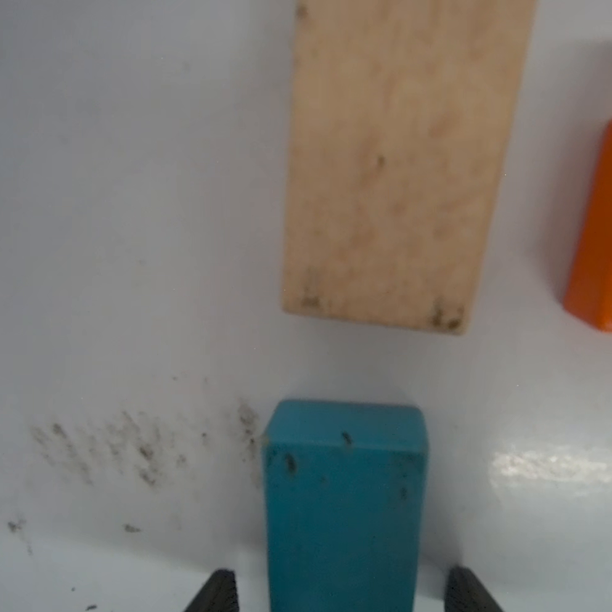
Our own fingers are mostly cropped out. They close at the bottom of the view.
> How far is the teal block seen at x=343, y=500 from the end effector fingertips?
1.3 inches.
